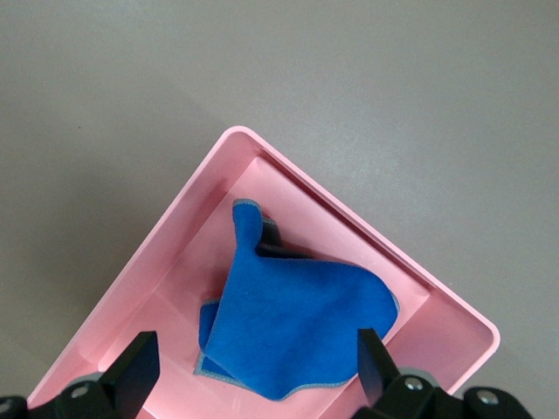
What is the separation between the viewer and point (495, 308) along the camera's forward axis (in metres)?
0.327

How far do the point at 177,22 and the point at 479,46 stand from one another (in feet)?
0.940

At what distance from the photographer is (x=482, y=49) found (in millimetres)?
306

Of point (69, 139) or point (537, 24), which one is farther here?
point (69, 139)

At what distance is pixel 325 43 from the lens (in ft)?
1.045

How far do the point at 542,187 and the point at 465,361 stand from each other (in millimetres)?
185

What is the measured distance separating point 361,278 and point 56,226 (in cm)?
32.2

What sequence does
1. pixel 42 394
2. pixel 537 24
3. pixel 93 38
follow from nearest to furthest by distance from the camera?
pixel 42 394 → pixel 537 24 → pixel 93 38

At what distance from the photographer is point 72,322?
1.210 ft

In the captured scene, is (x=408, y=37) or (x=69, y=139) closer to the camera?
(x=408, y=37)

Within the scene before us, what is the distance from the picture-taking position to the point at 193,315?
0.353m

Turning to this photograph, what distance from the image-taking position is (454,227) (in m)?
0.324

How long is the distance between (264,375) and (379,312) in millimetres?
127

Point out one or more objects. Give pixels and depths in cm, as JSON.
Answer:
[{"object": "pink bin", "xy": [175, 262], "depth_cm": 35.0}, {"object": "blue cloth", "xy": [297, 323], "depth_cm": 31.1}]

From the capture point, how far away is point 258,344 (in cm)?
30.0

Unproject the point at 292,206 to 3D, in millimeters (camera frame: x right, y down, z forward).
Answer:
(10, -4, 333)

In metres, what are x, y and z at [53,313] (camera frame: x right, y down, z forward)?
(-0.252, 0.114, 0.370)

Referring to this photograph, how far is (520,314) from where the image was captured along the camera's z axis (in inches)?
12.83
